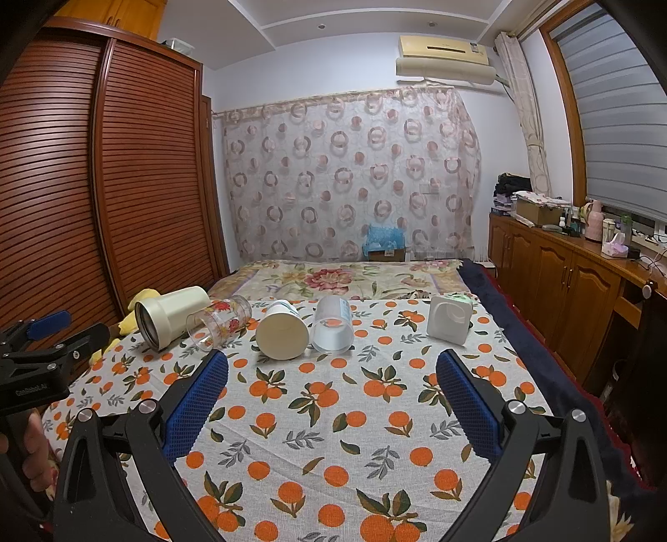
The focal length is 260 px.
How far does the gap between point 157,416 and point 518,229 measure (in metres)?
2.048

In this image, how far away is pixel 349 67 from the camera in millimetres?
1696

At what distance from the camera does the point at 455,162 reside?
1830 millimetres

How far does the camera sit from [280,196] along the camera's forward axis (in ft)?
7.257

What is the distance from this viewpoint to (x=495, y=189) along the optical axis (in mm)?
1841

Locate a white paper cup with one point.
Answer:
(281, 331)

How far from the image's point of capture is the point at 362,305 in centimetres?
47.4

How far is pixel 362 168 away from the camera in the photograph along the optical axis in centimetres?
203.2

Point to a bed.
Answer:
(334, 277)

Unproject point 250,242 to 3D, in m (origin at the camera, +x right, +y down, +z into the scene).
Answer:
(-0.797, -0.381, 2.407)

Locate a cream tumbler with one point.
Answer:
(171, 318)

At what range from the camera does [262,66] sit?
5.830 feet

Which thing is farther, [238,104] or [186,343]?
[238,104]

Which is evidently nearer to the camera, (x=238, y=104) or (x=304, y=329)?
(x=304, y=329)

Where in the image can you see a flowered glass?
(221,318)

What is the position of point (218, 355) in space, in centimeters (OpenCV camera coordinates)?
(-5.2, 3.3, 10.5)

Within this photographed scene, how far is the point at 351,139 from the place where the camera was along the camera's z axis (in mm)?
1950

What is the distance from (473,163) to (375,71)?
1179 mm

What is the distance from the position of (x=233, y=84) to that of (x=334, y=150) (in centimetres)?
132.1

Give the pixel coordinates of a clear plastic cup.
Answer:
[332, 325]

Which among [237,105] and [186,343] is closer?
[186,343]

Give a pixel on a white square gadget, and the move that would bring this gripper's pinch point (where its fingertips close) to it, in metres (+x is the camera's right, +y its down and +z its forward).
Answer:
[451, 318], offset (0.167, 0.016, 0.204)

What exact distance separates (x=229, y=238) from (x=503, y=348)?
2528 mm
